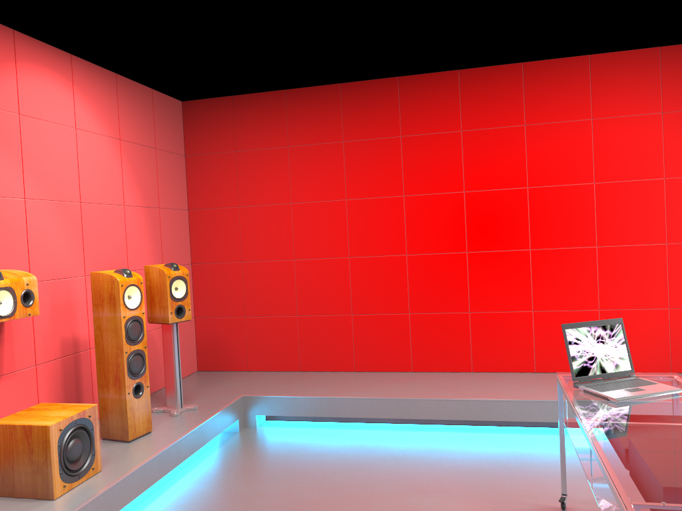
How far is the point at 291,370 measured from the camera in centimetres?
528

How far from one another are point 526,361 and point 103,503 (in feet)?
10.8

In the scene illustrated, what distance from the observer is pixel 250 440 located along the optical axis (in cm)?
426

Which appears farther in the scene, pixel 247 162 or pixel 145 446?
pixel 247 162

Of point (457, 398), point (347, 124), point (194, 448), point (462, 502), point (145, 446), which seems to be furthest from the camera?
point (347, 124)

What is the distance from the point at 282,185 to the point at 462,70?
5.90 feet

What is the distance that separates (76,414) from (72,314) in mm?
1087

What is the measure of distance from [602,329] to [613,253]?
2.09 metres

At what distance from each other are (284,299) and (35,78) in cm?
260

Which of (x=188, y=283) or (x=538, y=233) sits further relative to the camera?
(x=538, y=233)

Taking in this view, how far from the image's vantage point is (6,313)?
120 inches

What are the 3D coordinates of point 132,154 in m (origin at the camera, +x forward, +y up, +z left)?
(4.62, 0.79, 1.63)

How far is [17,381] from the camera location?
3396mm

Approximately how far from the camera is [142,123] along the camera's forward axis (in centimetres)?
477

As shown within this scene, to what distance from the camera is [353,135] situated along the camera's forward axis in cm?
506

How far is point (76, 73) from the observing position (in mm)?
4016

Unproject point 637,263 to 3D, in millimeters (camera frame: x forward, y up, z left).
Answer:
(4576, -59, -2299)

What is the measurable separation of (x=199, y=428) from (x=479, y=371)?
91.5 inches

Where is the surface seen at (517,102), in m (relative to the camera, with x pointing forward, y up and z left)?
(4.73, 1.22, -1.42)

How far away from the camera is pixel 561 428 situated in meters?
2.96

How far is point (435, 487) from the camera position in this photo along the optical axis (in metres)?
3.31

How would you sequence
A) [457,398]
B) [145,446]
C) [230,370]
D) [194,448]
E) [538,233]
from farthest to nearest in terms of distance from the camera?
[230,370]
[538,233]
[457,398]
[194,448]
[145,446]

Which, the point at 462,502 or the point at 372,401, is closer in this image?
the point at 462,502
